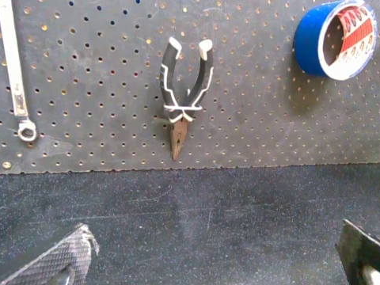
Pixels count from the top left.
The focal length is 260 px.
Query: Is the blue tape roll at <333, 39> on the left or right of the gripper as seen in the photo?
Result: Right.
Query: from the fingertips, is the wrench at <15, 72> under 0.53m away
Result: Yep.
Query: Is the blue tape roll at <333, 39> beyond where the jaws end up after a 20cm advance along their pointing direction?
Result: Yep.
